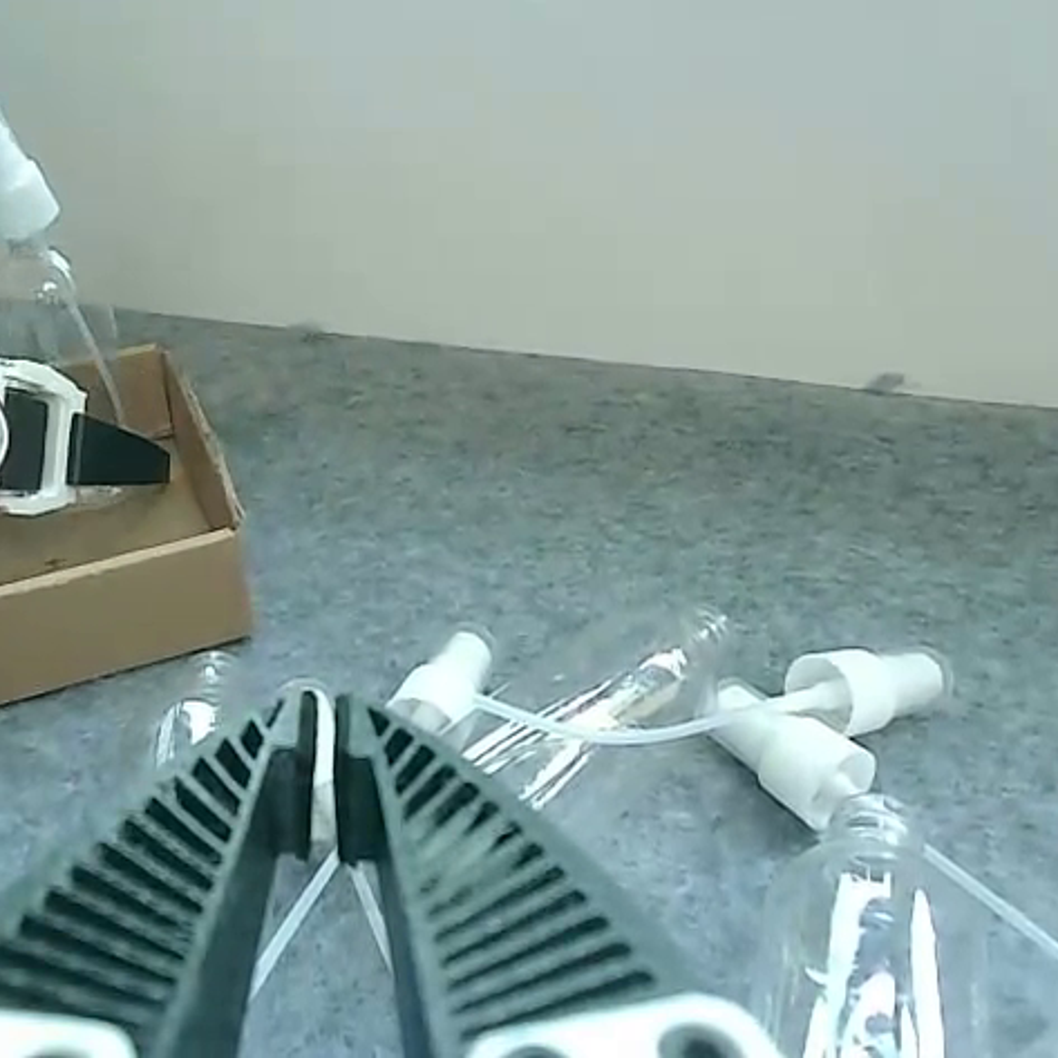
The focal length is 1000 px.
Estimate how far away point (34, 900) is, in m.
0.089
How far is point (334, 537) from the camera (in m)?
0.369
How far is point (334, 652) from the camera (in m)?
0.317
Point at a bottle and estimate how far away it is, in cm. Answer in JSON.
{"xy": [871, 947], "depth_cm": 19.2}
